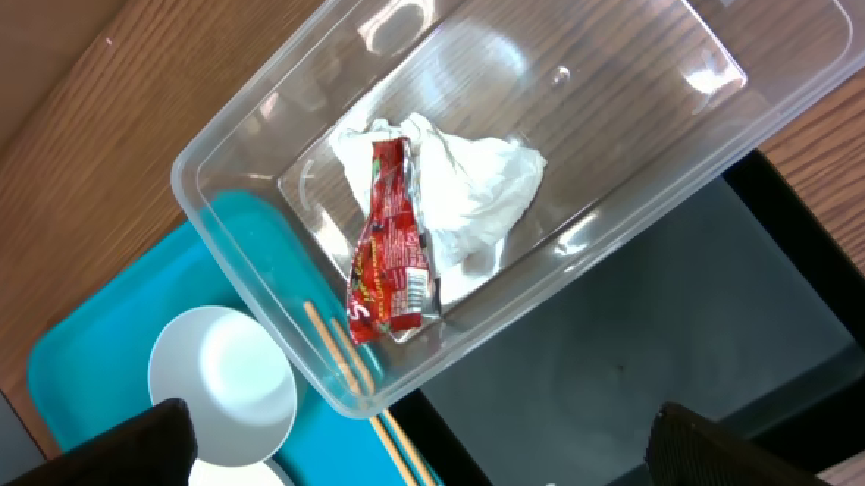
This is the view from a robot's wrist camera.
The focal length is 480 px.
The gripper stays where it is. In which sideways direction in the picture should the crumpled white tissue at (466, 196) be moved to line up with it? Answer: left
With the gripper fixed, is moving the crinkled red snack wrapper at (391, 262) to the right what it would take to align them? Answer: yes
